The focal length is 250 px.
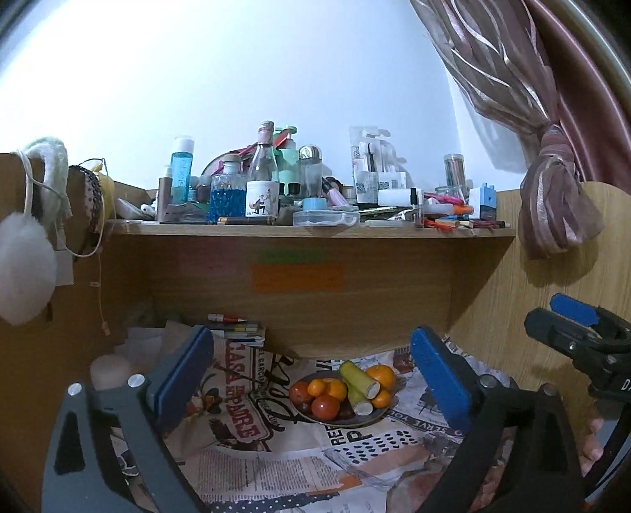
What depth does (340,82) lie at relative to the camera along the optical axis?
0.536 metres

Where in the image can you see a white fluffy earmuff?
(19, 259)

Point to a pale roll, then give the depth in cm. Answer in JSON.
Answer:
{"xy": [109, 368], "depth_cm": 25.3}

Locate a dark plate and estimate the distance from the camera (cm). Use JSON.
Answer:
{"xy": [376, 417], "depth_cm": 35.8}

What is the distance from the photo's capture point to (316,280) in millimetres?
566

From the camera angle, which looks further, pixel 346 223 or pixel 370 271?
pixel 370 271

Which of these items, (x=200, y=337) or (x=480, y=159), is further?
(x=480, y=159)

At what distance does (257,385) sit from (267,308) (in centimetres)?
17.8

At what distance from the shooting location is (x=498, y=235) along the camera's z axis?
386mm

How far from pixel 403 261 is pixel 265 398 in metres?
0.441

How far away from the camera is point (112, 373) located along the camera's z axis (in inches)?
9.71

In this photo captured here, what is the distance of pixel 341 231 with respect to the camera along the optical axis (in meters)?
0.342

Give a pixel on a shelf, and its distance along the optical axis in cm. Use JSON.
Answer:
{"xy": [313, 231], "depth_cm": 33.7}

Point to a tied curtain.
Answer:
[551, 214]

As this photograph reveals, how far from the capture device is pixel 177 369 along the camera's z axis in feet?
0.237

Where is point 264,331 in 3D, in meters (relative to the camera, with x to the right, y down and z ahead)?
(-0.109, 0.159, 0.516)

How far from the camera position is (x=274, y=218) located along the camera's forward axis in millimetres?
346

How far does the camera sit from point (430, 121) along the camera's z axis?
58.2 centimetres

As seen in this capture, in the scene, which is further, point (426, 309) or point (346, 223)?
point (426, 309)

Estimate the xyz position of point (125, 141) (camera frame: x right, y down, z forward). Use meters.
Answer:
(-0.490, -0.299, 0.465)

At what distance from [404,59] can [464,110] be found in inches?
9.19

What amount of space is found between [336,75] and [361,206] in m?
0.383
